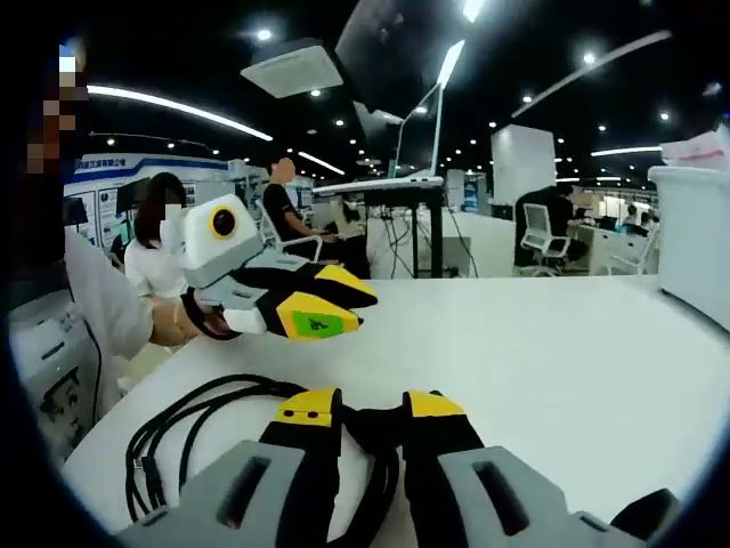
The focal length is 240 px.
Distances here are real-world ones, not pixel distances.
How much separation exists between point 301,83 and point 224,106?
170.5 cm

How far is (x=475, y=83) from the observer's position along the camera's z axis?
2.650m

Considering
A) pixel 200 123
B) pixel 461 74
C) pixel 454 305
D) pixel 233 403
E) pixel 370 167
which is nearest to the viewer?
pixel 233 403

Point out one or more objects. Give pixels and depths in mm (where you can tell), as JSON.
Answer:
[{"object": "cable", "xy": [204, 405]}, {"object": "seated person", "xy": [154, 246]}, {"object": "desk", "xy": [399, 194]}, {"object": "table", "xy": [548, 343], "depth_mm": 203}]

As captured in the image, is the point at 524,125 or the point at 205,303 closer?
the point at 205,303

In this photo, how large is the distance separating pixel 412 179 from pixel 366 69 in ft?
1.815

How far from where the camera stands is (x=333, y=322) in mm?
137

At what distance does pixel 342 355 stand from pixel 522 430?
16.8cm

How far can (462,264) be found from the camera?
6.262 ft

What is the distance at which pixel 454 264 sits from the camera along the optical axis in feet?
6.407

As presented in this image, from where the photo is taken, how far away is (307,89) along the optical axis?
2.331m

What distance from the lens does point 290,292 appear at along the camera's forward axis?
0.150 metres

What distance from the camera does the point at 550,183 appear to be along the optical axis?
3.703m

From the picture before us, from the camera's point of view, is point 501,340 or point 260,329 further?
point 501,340

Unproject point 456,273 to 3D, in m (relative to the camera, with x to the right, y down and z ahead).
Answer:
(0.668, -0.006, 1.971)

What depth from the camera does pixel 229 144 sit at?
415.6cm

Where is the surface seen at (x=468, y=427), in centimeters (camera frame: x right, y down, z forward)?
(3.1, 5.3, 6.7)

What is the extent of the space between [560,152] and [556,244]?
3.703 m
